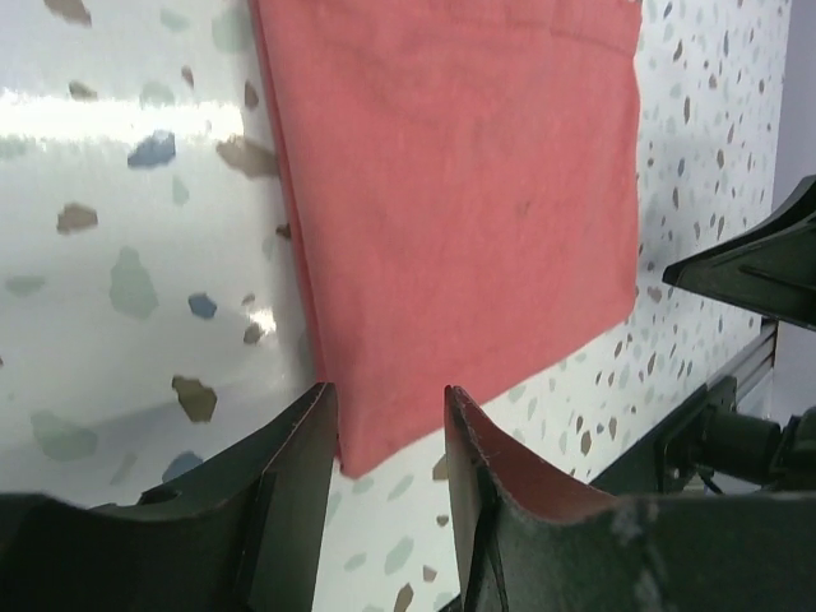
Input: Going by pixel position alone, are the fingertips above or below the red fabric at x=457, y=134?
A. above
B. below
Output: B.
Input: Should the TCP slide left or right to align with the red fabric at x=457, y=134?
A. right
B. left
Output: A.
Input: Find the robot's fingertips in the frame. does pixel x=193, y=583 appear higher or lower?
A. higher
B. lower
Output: B.
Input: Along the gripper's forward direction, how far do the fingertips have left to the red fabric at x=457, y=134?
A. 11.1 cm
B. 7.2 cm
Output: A.
